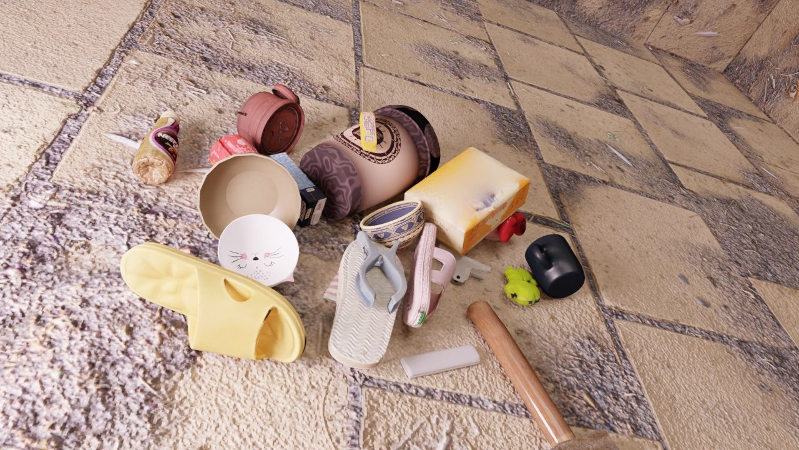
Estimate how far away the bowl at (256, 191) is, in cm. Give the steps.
Opposite edges: (198, 197), (300, 197)
True size across the line of sight: about 15.8 cm
Size in the image = 300 - 198 = 102 px
Focal length: about 570 px
Distance from the camera = focal length * true size / size in the image = 570 * 15.8 / 102 = 88.3 cm
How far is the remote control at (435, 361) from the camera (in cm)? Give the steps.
Opposite edges: (403, 369), (478, 353)
True size across the line of sight: about 11.4 cm
Size in the image = sqrt((478 - 403)^2 + (369 - 353)^2) = 77 px
Distance from the camera = focal length * true size / size in the image = 570 * 11.4 / 77 = 84.4 cm
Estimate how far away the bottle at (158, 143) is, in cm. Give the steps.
Opposite edges: (176, 114), (144, 183)
True size across the line of sight: about 12.7 cm
Size in the image = sqrt((176 - 144)^2 + (183 - 114)^2) = 76 px
Distance from the camera = focal length * true size / size in the image = 570 * 12.7 / 76 = 95.2 cm
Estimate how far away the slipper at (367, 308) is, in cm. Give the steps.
Opposite edges: (397, 242), (356, 368)
True size across the line of sight: about 19.9 cm
Size in the image = sqrt((397 - 356)^2 + (368 - 242)^2) = 133 px
Distance from the camera = focal length * true size / size in the image = 570 * 19.9 / 133 = 85.3 cm
